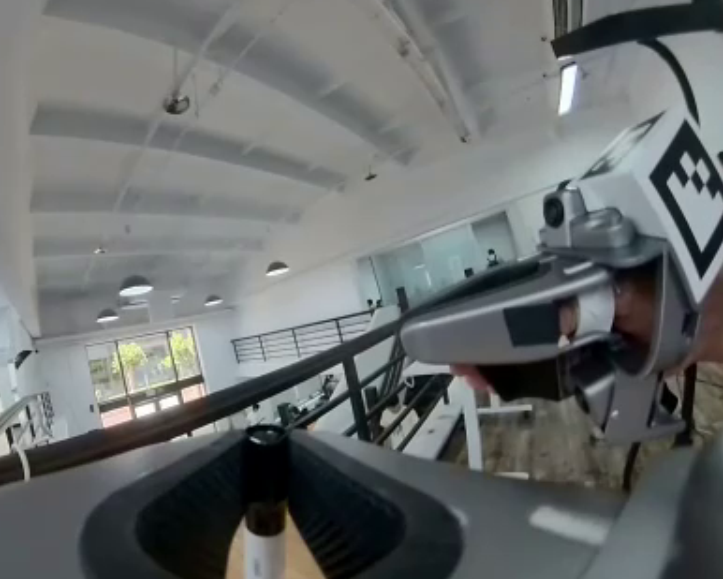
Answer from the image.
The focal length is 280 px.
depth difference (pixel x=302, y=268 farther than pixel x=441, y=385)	3.72 meters
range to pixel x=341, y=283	5.98 meters
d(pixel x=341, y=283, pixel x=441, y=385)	3.82 meters
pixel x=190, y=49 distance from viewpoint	1.49 meters
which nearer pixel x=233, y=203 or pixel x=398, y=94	Pixel x=398, y=94
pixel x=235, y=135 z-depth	3.07 meters
